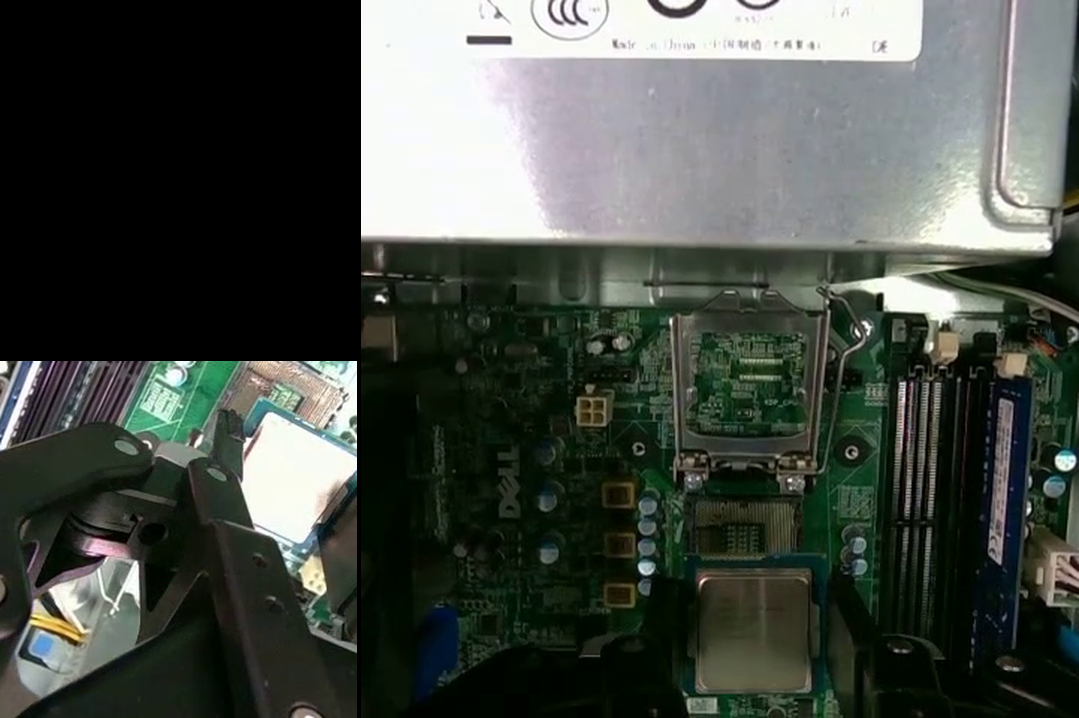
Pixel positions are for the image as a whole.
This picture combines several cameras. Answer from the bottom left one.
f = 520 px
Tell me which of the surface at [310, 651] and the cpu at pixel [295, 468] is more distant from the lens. The cpu at pixel [295, 468].
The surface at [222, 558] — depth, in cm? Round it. Approximately 9 cm.
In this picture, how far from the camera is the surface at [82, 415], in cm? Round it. Approximately 20 cm.
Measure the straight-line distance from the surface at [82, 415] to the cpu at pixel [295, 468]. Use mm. Approximately 91 mm.
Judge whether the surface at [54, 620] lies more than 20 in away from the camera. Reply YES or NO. NO.
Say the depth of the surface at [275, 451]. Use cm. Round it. Approximately 15 cm.
